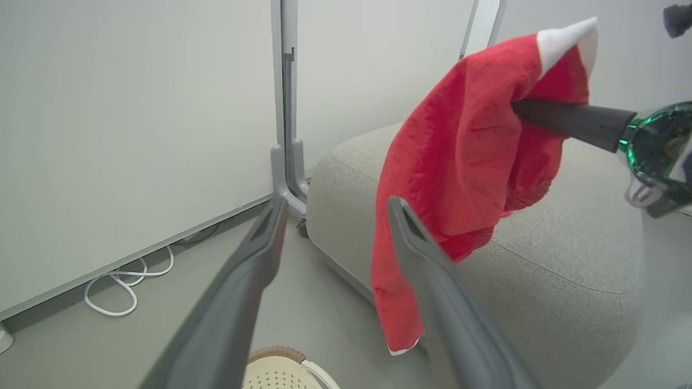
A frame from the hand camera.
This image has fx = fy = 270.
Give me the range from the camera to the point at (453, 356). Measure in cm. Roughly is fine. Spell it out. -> five centimetres
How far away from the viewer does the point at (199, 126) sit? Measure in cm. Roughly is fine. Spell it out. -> sixty centimetres
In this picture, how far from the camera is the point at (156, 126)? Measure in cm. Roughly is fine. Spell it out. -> fifty-three centimetres
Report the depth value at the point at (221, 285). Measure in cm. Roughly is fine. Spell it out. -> seven centimetres
